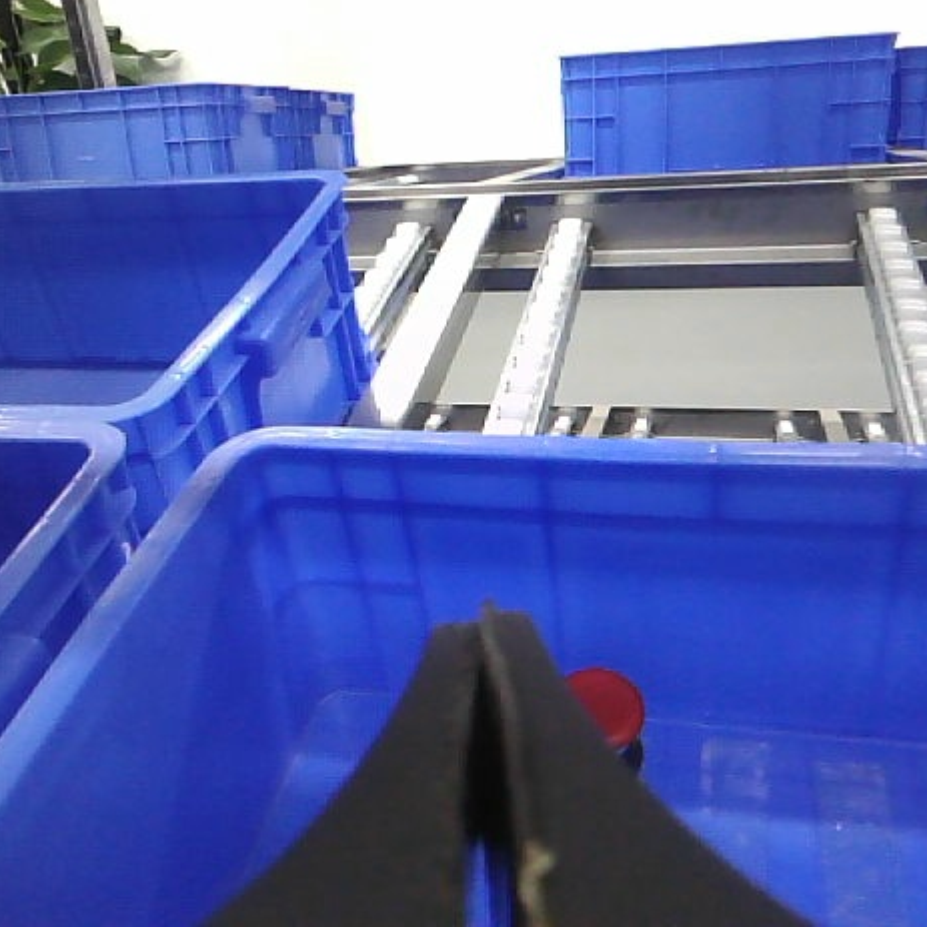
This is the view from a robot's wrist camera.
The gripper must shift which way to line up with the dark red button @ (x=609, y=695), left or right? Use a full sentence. Relative to my fingers, the dark red button @ (x=609, y=695) is on my right.
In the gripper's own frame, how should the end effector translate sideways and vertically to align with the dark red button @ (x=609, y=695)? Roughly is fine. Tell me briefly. Shift 0.05 m to the right and 0.17 m down.
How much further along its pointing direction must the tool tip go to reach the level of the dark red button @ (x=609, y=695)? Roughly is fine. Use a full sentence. The approach depth from the fingertips to the dark red button @ (x=609, y=695) is about 0.24 m.
